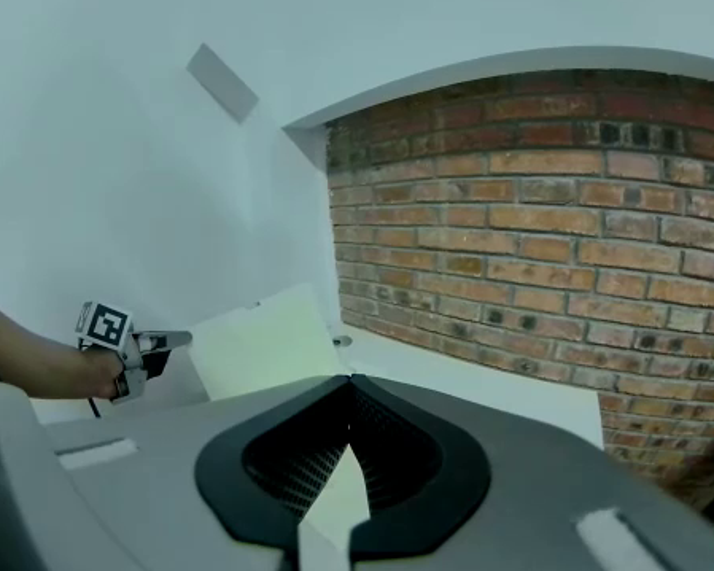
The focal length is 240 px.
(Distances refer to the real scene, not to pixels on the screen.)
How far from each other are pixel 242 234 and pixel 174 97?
46.4cm

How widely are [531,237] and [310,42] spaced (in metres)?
0.695

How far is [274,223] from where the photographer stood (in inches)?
25.73

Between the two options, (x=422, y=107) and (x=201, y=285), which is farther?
(x=201, y=285)

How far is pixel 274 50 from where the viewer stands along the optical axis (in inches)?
18.24

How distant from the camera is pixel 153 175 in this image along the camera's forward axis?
488 millimetres

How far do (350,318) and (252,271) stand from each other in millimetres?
381

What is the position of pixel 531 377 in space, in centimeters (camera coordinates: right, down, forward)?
(44.5, 24.4, 52.0)

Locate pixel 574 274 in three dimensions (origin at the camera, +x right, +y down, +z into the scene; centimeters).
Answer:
(46.0, -1.4, 40.4)

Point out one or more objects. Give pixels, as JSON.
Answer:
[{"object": "cover", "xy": [263, 341]}]

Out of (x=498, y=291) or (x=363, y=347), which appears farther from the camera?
(x=363, y=347)

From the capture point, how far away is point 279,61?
0.482m

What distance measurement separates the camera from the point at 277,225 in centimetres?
66.1

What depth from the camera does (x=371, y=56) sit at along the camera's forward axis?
14.02 inches

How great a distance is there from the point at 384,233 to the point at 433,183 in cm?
19.6

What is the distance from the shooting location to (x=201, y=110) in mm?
512

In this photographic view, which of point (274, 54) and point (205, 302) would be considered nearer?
point (274, 54)

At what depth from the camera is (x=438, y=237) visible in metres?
0.573
